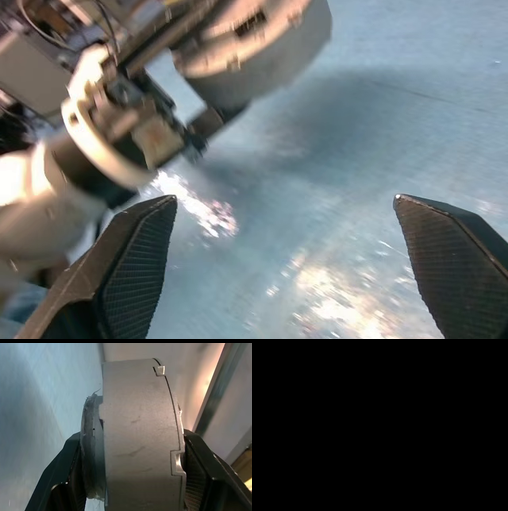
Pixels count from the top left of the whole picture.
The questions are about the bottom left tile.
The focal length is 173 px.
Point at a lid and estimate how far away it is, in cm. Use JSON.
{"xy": [89, 453], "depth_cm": 7.5}
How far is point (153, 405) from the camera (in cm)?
7.3
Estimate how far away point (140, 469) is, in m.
0.064
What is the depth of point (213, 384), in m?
0.596
